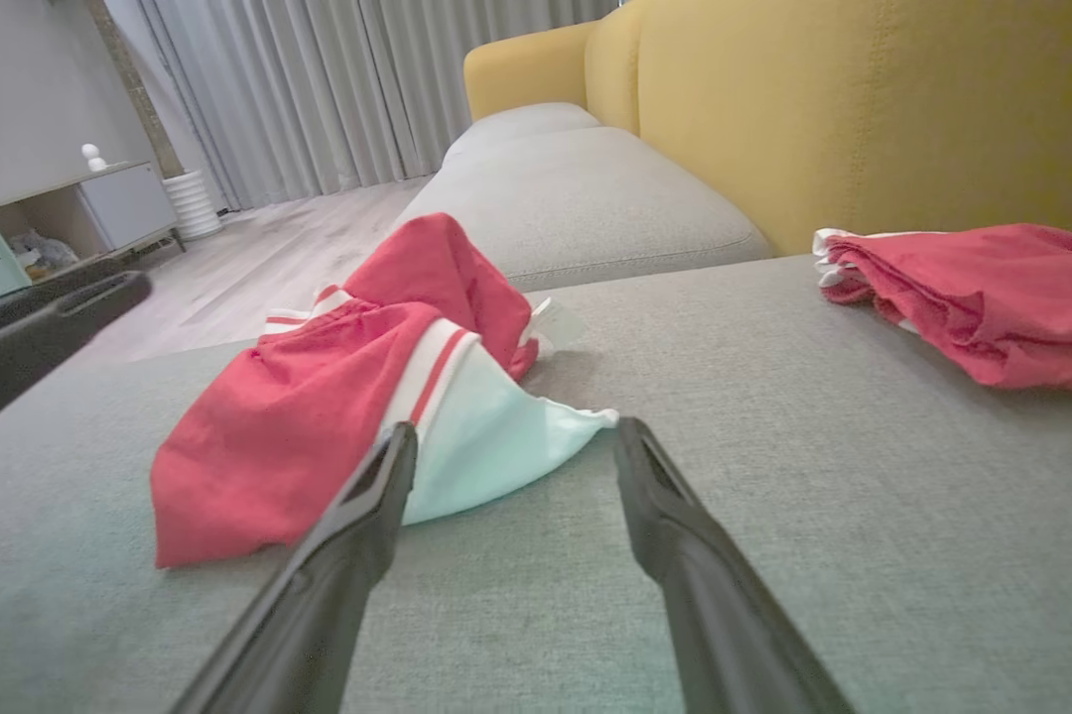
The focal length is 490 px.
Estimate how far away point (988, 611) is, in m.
0.145
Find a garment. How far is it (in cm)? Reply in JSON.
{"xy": [409, 343], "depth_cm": 18.1}
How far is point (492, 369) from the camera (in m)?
0.186
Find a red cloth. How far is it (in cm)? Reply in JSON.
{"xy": [272, 437], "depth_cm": 19.4}
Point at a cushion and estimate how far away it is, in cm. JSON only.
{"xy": [581, 211], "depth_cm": 64.6}
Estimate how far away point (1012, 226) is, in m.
0.271
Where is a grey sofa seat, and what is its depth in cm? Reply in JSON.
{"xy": [925, 499], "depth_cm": 17.9}
